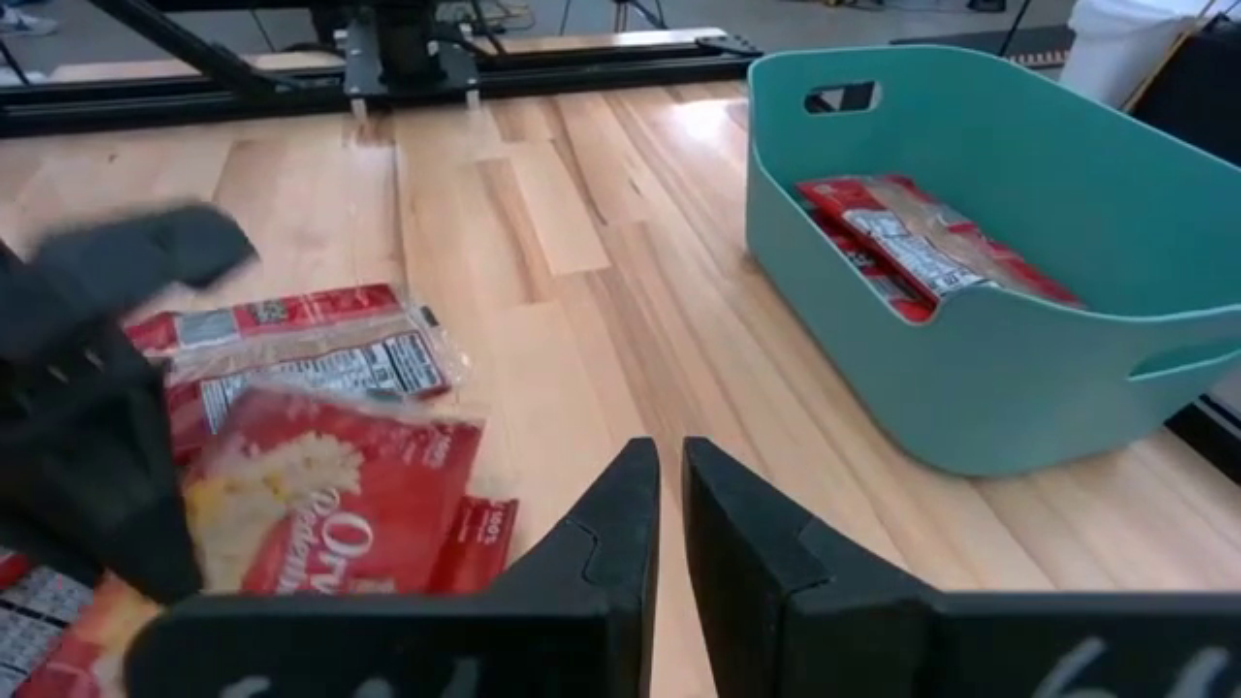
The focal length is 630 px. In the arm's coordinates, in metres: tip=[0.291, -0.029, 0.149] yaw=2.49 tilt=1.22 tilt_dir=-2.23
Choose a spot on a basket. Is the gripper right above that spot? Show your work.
Basket: at (1007, 291)
Where the gripper would land: below the picture
Offset right in the picture ≈ 0.130 m
Offset up in the picture ≈ 0.113 m
Picture right, in the arm's axes = (cos(yaw), sin(yaw)) = (cos(2.49), sin(2.49)) = (-0.795, 0.606)
Picture up, in the arm's axes = (-sin(yaw), cos(yaw)) = (-0.606, -0.795)
Move = offset right × picture right + offset up × picture up = 0.130 × (-0.795, 0.606) + 0.113 × (-0.606, -0.795) = (-0.172, -0.011) m
Goal = tip + move = (0.291, -0.029) + (-0.172, -0.011) = (0.119, -0.040) m
Distance to move = √((-0.172)² + (-0.011)²) = 0.172 m
Lined up (within 0.02 m)? 0.172 ≥ 0.02, so no
